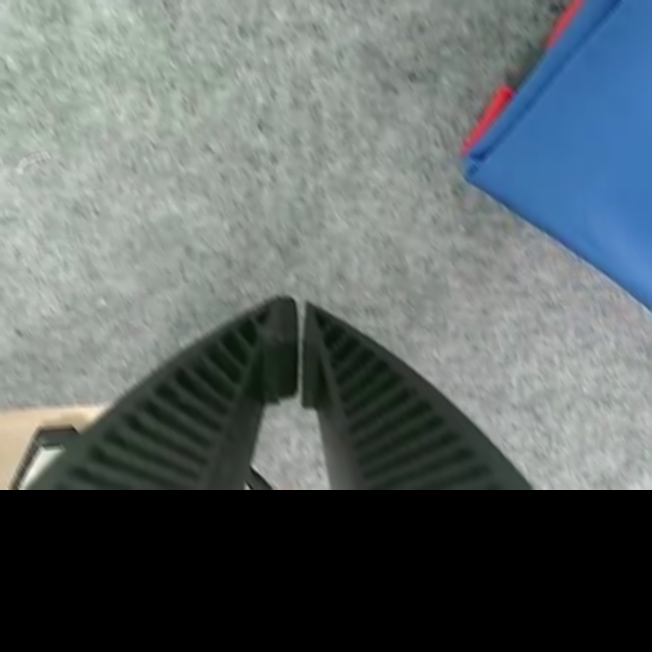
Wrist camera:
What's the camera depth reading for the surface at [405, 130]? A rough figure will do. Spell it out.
Two hundred thirty-two millimetres.
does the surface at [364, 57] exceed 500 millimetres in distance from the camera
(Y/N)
N.
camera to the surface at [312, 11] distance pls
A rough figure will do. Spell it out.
Two hundred nineteen millimetres.
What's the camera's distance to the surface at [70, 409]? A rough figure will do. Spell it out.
Two hundred fifty-seven millimetres.
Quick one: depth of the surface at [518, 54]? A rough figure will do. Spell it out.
Two hundred twenty-seven millimetres.
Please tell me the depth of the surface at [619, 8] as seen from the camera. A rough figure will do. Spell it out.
Two hundred millimetres.
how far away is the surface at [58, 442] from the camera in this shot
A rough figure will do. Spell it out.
Two hundred fifty-nine millimetres.
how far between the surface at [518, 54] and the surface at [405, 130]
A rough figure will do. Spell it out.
Forty-eight millimetres.
